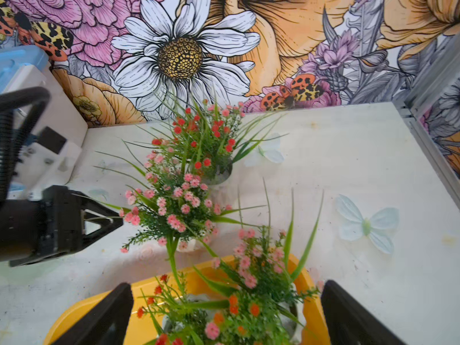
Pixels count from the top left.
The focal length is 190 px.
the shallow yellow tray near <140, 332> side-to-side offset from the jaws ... left 131 millimetres
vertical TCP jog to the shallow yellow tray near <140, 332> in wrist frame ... down 240 millimetres
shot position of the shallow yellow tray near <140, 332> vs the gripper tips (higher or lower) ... lower
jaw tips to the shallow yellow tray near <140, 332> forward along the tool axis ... 105 millimetres
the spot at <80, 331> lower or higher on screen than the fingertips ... lower
